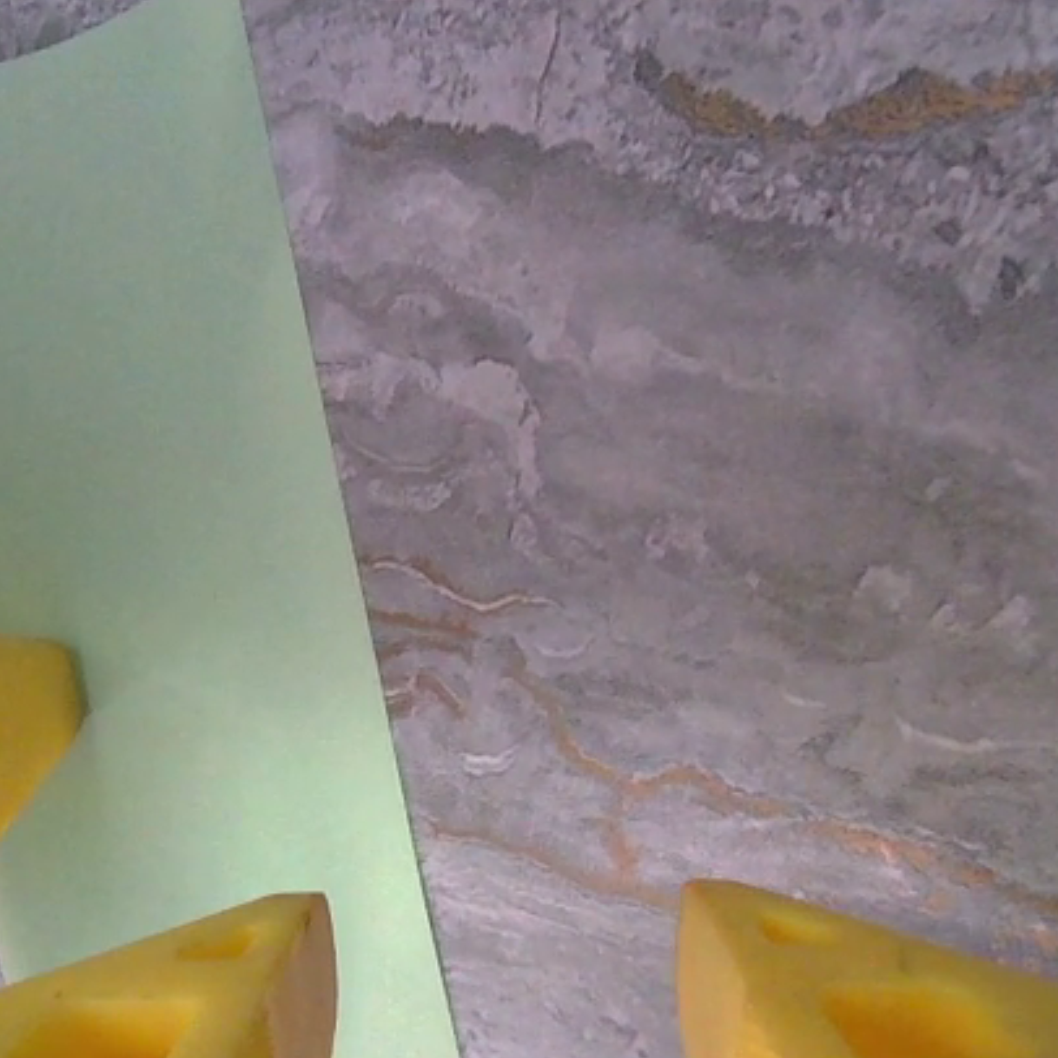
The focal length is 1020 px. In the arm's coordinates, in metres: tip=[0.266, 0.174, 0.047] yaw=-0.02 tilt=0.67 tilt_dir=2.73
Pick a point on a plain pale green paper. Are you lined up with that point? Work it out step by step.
Plain pale green paper: at (50, 238)
Where the gripper would land if it went straight down: (672, 801)
Offset right in the image ≈ -0.106 m
Offset up in the image ≈ 0.072 m
Image right, in the arm's axes = (cos(yaw), sin(yaw)) = (cos(-0.02), sin(-0.02)) = (1.000, -0.020)
Image up, in the arm's axes = (-sin(yaw), cos(yaw)) = (0.020, 1.000)
Move = offset right × image right + offset up × image up = -0.106 × (1.000, -0.020) + 0.072 × (0.020, 1.000) = (-0.105, 0.074) m
Target = tip + move = (0.266, 0.174) + (-0.105, 0.074) = (0.161, 0.248) m
Length of the move = √((-0.105)² + 0.074²) = 0.128 m
Lined up (within 0.02 m)? 0.128 ≥ 0.02, so no
